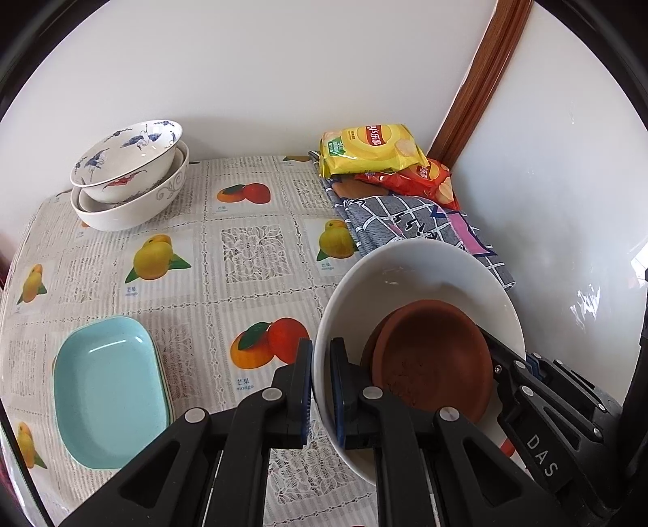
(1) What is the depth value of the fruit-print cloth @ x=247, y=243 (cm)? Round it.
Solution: about 30 cm
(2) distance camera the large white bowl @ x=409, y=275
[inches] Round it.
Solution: about 5 in
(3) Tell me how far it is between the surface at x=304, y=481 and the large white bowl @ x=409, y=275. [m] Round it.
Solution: about 0.20 m
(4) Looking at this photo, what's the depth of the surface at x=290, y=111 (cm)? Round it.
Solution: about 38 cm
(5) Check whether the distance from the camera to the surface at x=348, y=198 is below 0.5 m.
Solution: yes
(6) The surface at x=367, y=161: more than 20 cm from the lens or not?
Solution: yes
